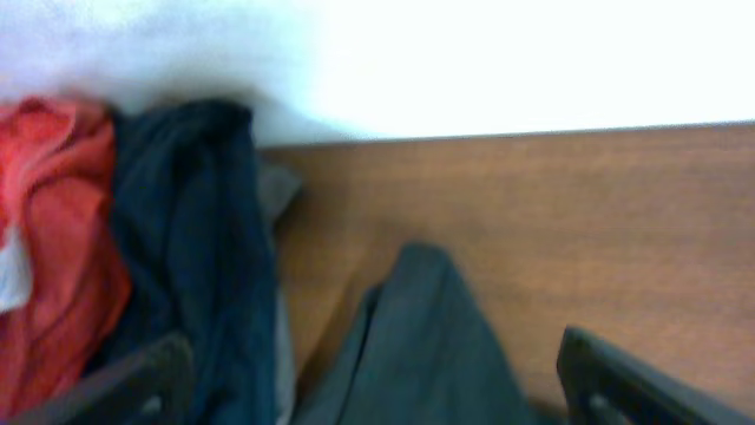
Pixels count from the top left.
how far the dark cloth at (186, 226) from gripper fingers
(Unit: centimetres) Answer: 15.3
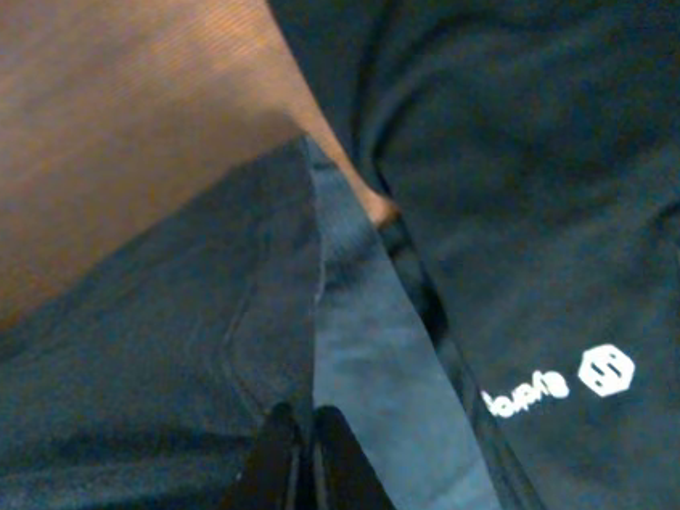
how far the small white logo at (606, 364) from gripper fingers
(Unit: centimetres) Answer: 21.6
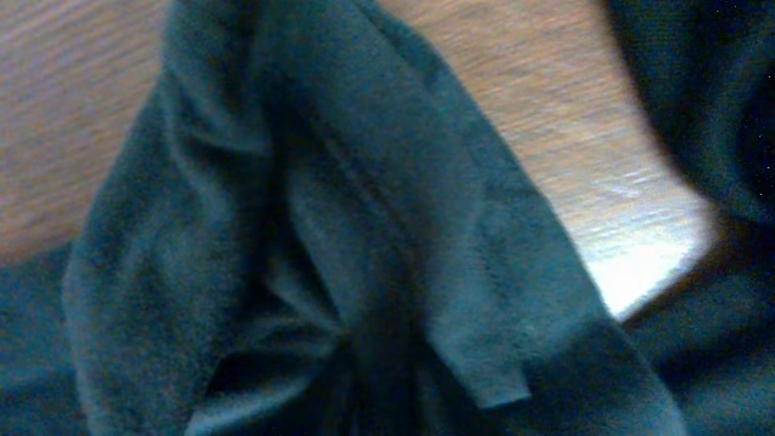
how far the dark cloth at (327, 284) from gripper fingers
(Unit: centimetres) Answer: 2.3
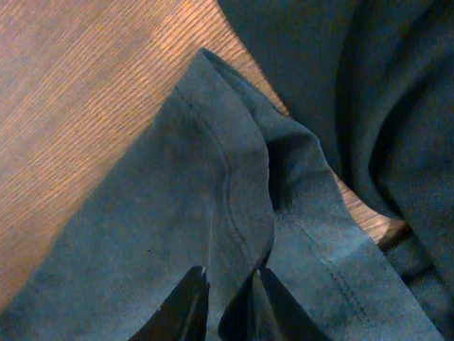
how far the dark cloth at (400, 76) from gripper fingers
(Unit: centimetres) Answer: 10.2
